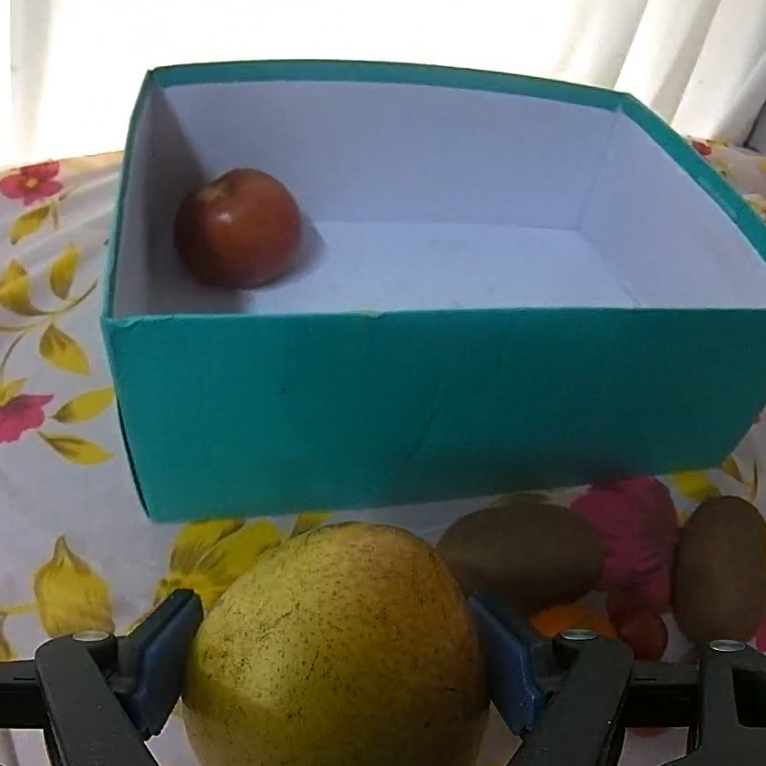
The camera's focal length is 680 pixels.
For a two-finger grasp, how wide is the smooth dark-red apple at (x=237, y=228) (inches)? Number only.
2.7

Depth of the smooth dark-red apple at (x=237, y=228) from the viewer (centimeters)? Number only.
33.2

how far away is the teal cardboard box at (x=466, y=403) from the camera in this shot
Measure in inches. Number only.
9.2

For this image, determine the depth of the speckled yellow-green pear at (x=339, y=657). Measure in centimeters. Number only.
10.1

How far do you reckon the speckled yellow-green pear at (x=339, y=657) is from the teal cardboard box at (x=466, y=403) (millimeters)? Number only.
148

